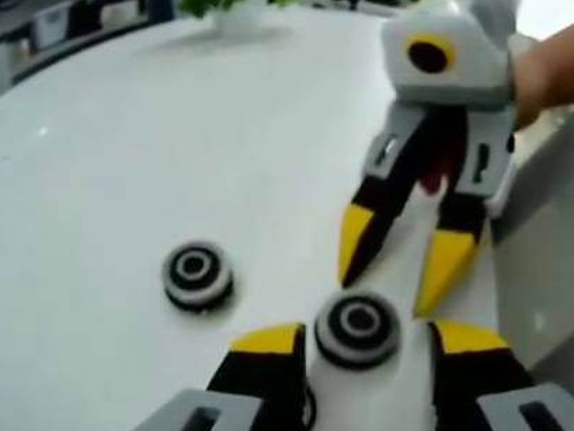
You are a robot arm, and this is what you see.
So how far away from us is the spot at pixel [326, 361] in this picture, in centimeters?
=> The spot at pixel [326, 361] sits about 14.2 cm away.
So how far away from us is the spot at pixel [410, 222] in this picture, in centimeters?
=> The spot at pixel [410, 222] sits about 21.3 cm away.
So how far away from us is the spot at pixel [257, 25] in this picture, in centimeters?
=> The spot at pixel [257, 25] sits about 70.0 cm away.
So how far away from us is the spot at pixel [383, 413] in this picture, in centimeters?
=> The spot at pixel [383, 413] sits about 11.9 cm away.
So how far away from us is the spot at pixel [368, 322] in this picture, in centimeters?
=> The spot at pixel [368, 322] sits about 13.7 cm away.
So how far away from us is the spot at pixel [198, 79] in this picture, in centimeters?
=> The spot at pixel [198, 79] sits about 43.5 cm away.
